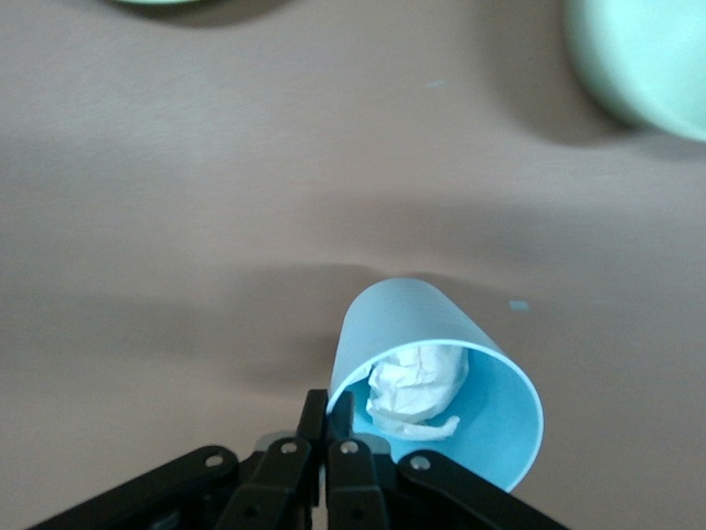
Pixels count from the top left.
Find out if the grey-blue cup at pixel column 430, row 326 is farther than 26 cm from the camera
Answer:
no
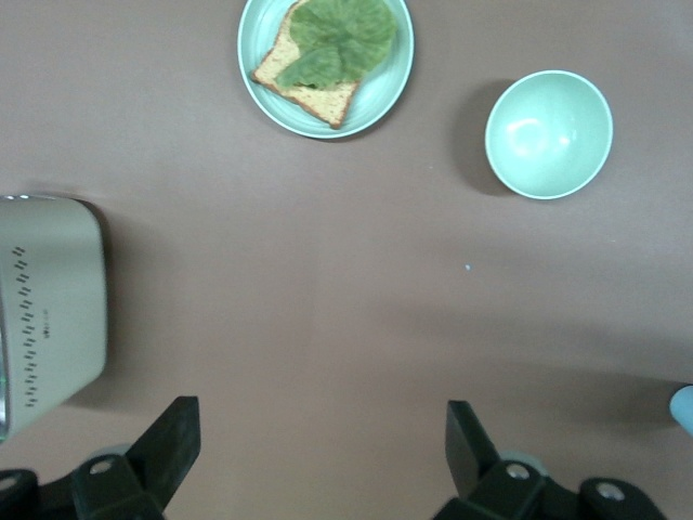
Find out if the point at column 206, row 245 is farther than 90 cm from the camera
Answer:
no
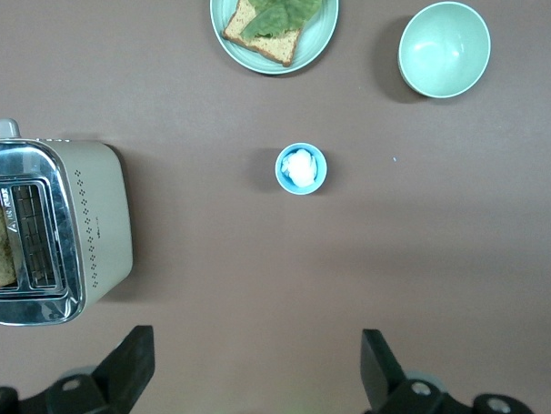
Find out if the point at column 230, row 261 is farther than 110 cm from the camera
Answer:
no
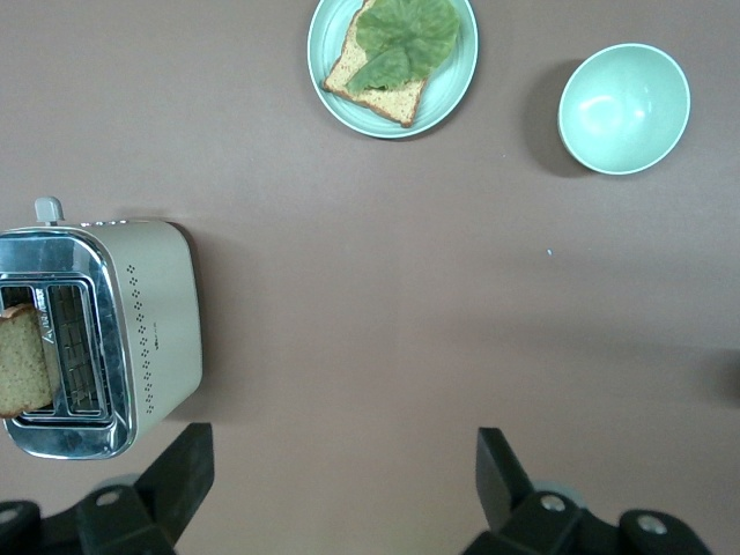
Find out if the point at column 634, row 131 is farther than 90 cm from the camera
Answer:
no
